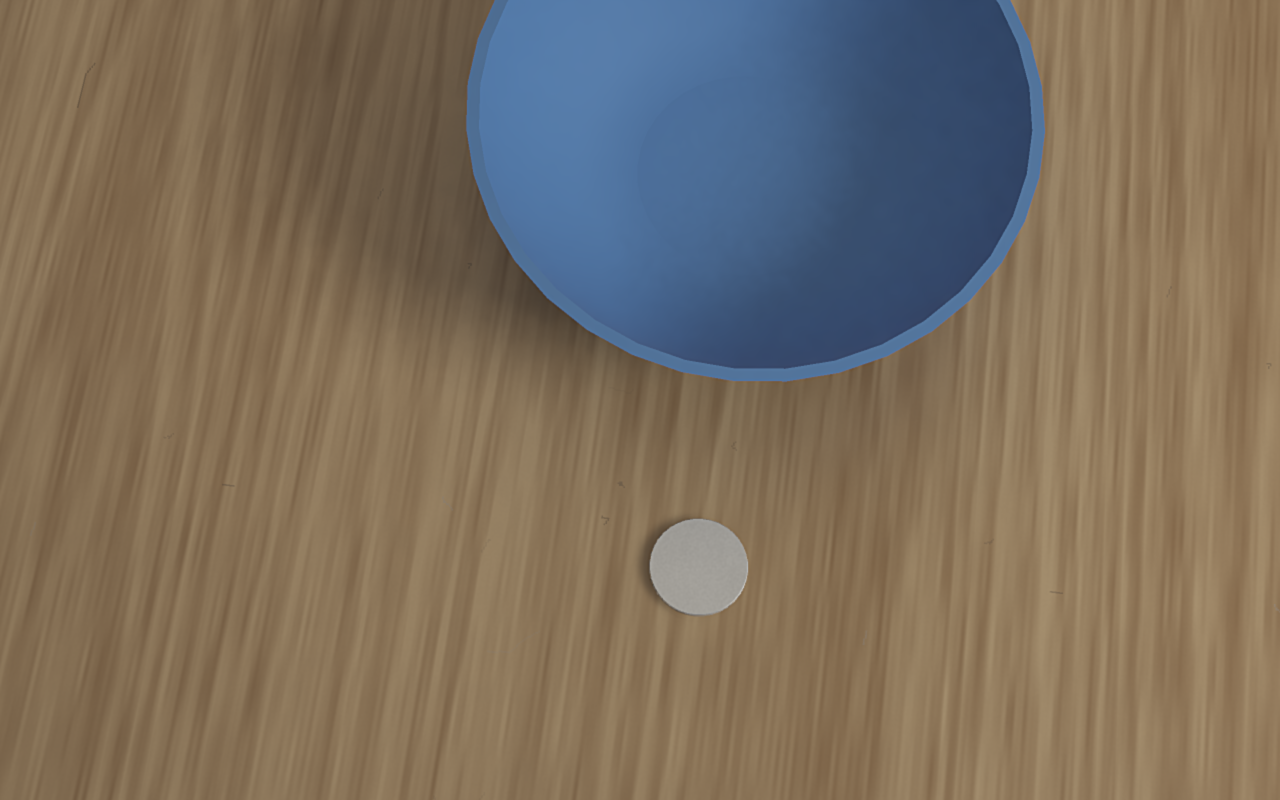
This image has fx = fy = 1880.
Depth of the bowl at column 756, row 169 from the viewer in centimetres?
48.3
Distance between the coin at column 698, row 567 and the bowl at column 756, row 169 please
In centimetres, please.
10.5
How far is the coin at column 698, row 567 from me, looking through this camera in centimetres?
45.3
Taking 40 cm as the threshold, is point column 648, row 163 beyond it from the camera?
Yes
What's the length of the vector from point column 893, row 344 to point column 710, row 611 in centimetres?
7.8
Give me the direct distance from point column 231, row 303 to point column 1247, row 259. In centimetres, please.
25.9
